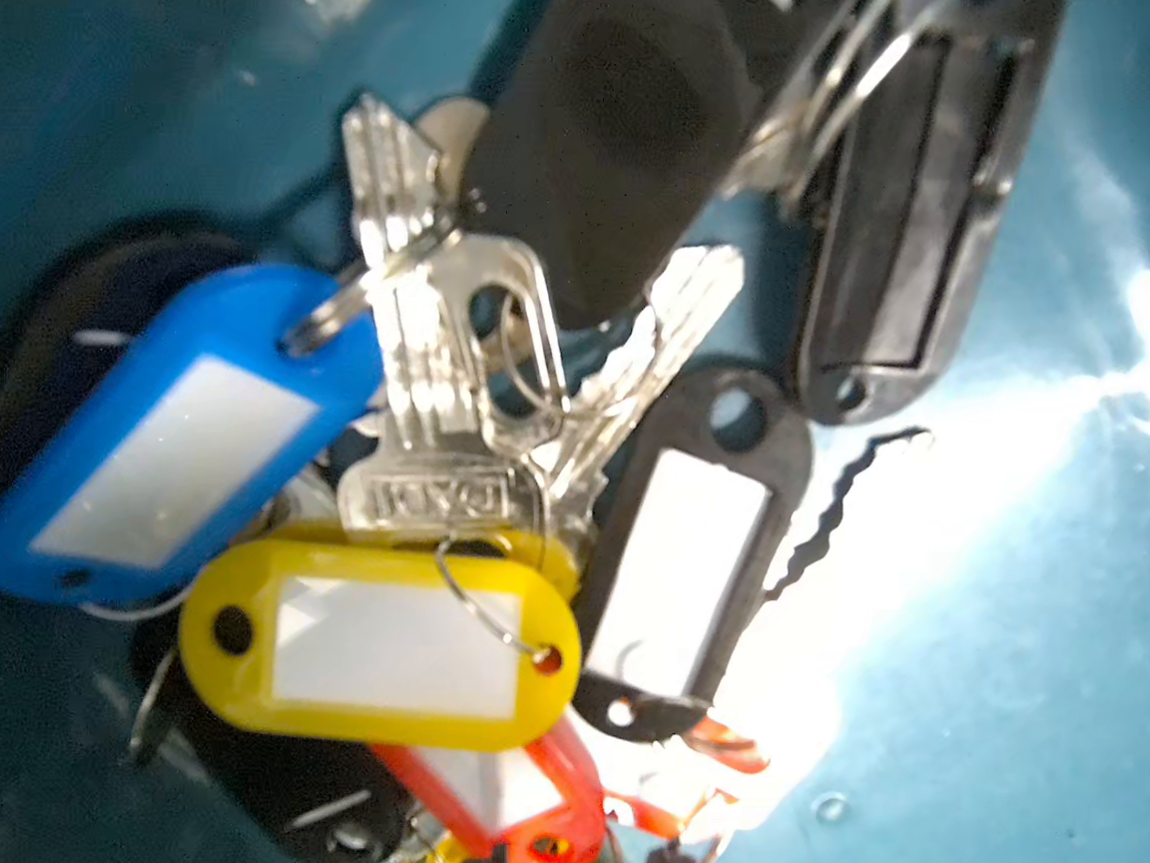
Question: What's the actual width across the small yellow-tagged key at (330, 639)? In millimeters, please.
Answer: 23

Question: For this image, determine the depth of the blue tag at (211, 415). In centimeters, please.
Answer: 6.4

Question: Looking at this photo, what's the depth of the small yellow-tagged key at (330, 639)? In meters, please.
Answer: 0.079

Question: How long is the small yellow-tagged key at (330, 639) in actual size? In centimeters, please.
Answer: 4.8

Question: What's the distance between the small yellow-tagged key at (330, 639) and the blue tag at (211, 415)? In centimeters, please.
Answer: 2.8

